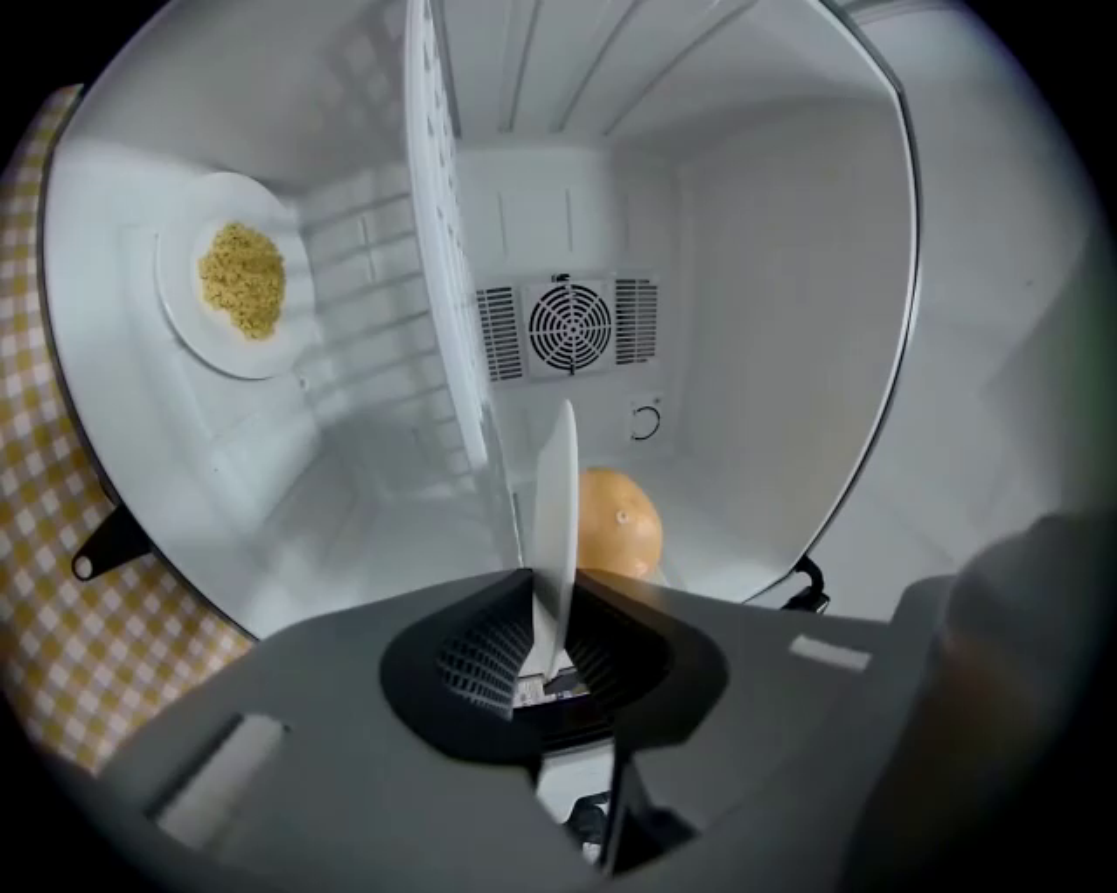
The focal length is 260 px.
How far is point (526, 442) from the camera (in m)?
0.284
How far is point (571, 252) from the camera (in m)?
0.203
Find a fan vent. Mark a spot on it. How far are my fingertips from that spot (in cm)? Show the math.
Where the fingertips would meet: at (575, 564), depth ~ 11.0 cm
Fan vent: at (566, 325), depth ~ 23.0 cm
Ahead = object depth - fingertip depth = 23.0 - 11.0 = 12.0 cm
Right of the fingertips ~ 0.0 cm
Down from the fingertips ~ -16.3 cm
Straight-line distance = sqrt(ahead**2 + right**2 + down**2) = sqrt(12.0**2 + 0.0**2 + (-16.3)**2) = 20.2 cm
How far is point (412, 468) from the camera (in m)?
0.269
